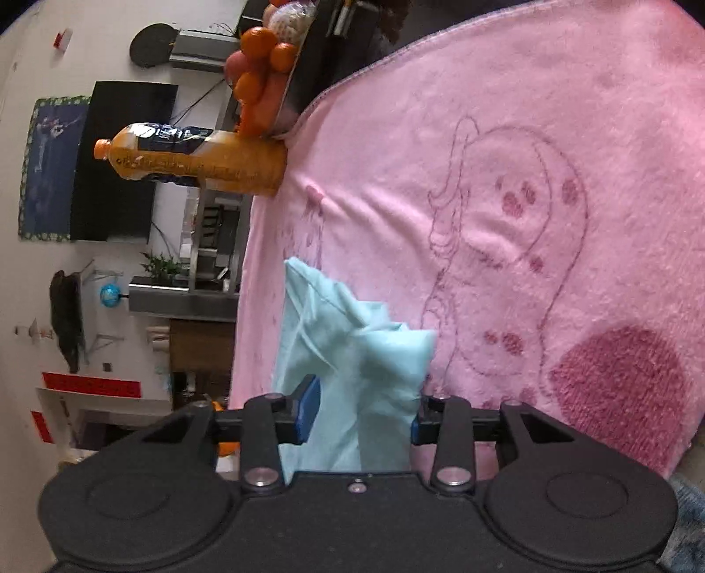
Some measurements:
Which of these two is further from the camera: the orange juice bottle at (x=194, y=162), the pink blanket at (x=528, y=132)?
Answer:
the orange juice bottle
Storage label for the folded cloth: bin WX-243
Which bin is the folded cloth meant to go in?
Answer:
Bin WX-243.
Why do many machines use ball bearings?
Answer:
Ball bearings reduce friction between moving parts so they turn smoothly.
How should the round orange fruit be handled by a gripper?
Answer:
Gently, without squeezing hard.
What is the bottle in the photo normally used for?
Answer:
It is used for holding a drink and pouring it out.
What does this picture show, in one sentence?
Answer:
A black gripper holds a light teal cloth over a pink patterned blanket, with a bottle of orange drink, some fruit and a room in the background.
